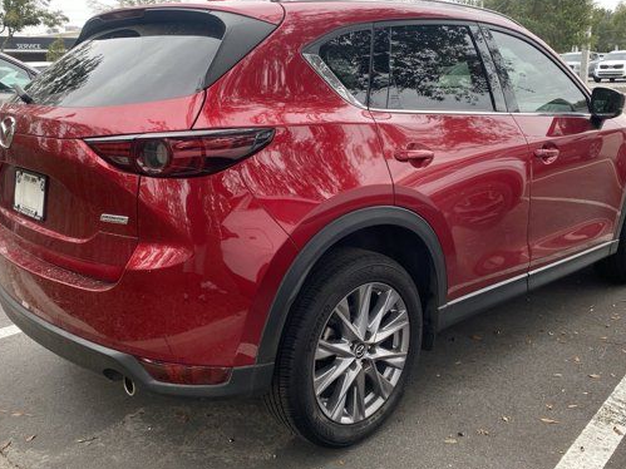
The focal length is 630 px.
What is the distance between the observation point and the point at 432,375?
10.5ft

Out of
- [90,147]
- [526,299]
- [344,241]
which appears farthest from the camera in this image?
[526,299]

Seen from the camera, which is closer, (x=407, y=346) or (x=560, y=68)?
(x=407, y=346)

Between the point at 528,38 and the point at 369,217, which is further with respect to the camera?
the point at 528,38

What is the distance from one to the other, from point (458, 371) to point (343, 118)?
1.57m

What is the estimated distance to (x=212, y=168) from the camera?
2.02 meters

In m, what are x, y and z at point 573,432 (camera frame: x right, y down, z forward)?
(1.10, 0.83, 2.72)

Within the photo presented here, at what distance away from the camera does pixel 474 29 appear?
10.1 ft

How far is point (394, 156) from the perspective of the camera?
2.48 metres

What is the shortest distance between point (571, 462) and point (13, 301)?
2.32m

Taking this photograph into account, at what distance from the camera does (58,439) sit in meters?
2.66

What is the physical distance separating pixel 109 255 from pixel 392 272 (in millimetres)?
1089

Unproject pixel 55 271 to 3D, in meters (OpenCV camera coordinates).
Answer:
(-0.95, 0.14, 2.34)

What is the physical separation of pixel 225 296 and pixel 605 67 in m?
32.9

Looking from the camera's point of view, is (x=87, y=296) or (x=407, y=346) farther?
(x=407, y=346)

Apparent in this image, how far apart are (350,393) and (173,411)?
2.83ft

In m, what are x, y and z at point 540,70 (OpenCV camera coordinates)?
(1.25, -0.90, 3.48)

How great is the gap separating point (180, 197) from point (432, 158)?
44.5 inches

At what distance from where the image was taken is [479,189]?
285cm

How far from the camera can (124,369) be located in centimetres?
218

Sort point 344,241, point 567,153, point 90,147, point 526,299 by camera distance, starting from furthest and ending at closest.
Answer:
point 526,299
point 567,153
point 344,241
point 90,147

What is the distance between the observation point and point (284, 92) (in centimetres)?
224

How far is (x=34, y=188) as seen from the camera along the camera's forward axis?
241 cm
